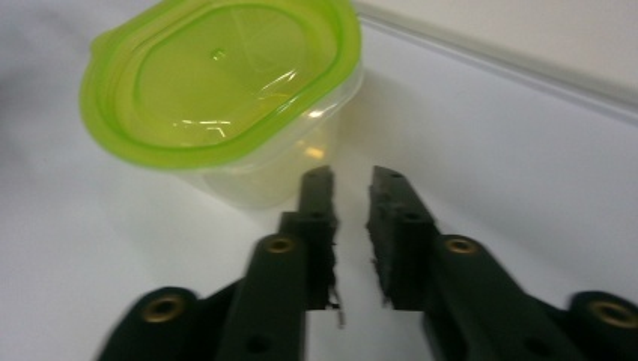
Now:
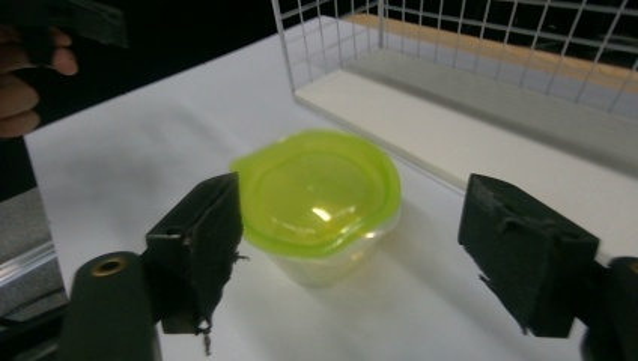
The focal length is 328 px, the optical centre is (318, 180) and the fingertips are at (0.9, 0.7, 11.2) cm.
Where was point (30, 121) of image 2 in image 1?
out of view
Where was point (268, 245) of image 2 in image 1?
[160, 159]
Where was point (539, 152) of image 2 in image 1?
out of view
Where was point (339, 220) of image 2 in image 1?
[271, 97]
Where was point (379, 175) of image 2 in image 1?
[326, 20]
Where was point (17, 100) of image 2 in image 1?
out of view
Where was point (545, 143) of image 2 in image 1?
out of view
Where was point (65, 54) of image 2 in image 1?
out of view
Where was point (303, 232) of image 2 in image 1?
[213, 127]
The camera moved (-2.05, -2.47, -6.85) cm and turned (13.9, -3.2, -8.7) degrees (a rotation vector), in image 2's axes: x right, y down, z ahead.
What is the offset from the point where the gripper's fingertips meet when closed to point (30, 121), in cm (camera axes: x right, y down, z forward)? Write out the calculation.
In image 1: out of view, so can't triangulate
Depth ≈ 24.3 cm
Right of the camera ≈ -21.5 cm
Down from the camera ≈ -4.4 cm
Offset = (right, down, depth) − fingertips = (-21.5, -4.4, 24.3) − (0.9, 0.7, 11.2) = (-22.4, -5.1, 13.1) cm
Between the fingers? no
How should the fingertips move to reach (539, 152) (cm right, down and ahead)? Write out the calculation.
In image 1: out of view, so can't triangulate
Depth ≈ 26.2 cm
Right of the camera ≈ 17.8 cm
Down from the camera ≈ -2.2 cm
Offset = (right, down, depth) − fingertips = (17.8, -2.2, 26.2) − (0.9, 0.7, 11.2) = (16.9, -2.9, 15.0) cm
Between the fingers? no
